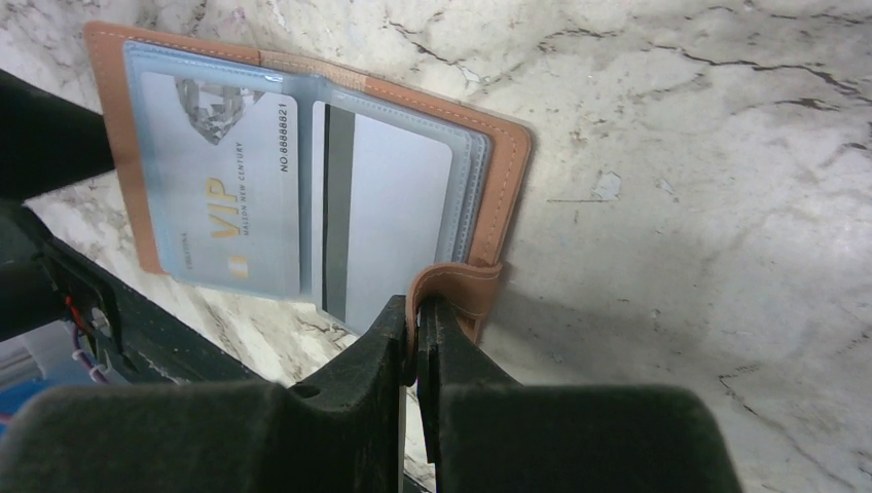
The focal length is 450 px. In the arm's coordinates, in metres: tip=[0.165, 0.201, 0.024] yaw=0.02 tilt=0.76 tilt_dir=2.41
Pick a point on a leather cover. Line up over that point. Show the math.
Leather cover: pixel (464, 282)
Spot straight below the gripper: (442, 288)
Error right in the image ≈ 0.015 m
Error up in the image ≈ 0.011 m
Image right, in the arm's axes = (cos(yaw), sin(yaw)) = (cos(0.02), sin(0.02)) = (1.000, 0.020)
Image up, in the arm's axes = (-sin(yaw), cos(yaw)) = (-0.020, 1.000)
Move = error right × image right + error up × image up = 0.015 × (1.000, 0.020) + 0.011 × (-0.020, 1.000) = (0.015, 0.011) m
New position = tip + move = (0.165, 0.201) + (0.015, 0.011) = (0.180, 0.212) m
Length of the move = √(0.015² + 0.011²) = 0.019 m
Lined up before moving (within 0.02 m)? 0.019 < 0.02, so yes
